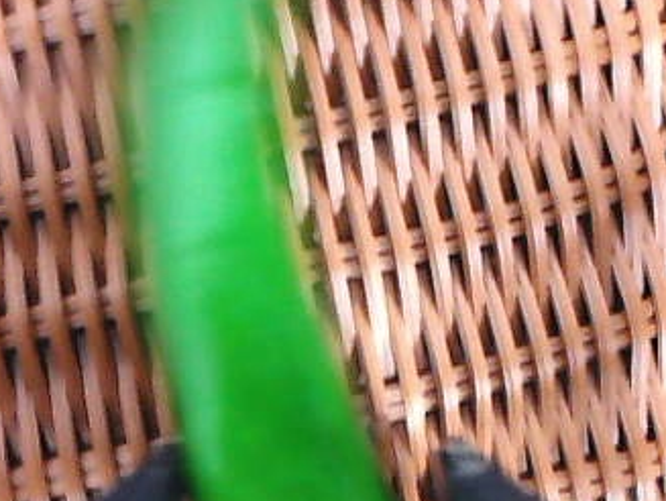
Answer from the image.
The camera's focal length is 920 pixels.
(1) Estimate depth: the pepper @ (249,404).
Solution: 0.123 meters.
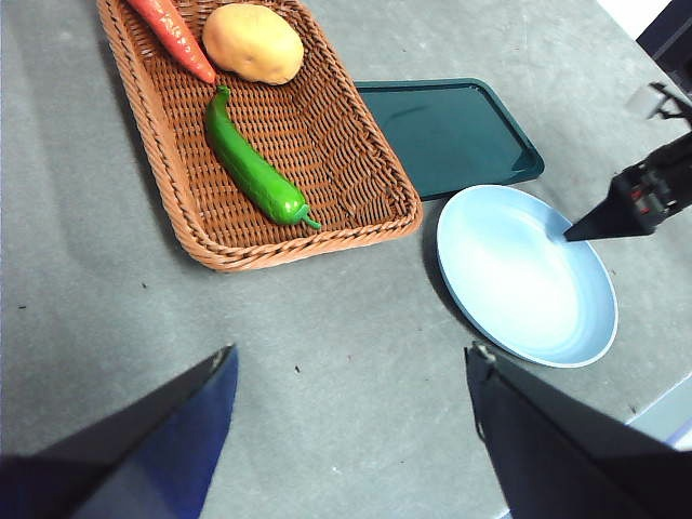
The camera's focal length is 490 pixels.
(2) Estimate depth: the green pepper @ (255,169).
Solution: 0.388 meters.
